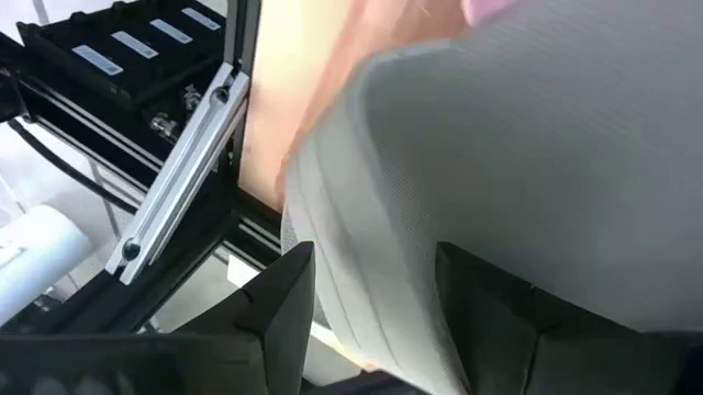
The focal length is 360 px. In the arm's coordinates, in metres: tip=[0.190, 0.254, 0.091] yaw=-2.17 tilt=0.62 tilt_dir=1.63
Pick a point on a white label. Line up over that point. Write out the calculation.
White label: at (86, 53)
Spot straight below the gripper: (385, 255)
Error right in the image: about -0.317 m
Error up in the image: about -0.019 m (as if seen from straight overhead; perspective puts the point's pixel above the landing spot)
Image right, in the arm's axes = (cos(yaw), sin(yaw)) = (cos(-2.17), sin(-2.17)) = (-0.564, -0.826)
Image up, in the arm's axes = (-sin(yaw), cos(yaw)) = (0.826, -0.564)
Move = error right * image right + error up * image up = -0.317 * (-0.564, -0.826) + (-0.019) * (0.826, -0.564) = (0.163, 0.273) m
Target = tip + move = (0.190, 0.254) + (0.163, 0.273) = (0.353, 0.527) m
Length of the move = sqrt(0.163^2 + 0.273^2) = 0.318 m
Lined up to begin with (within 0.02 m)? 0.318 >= 0.02, so no
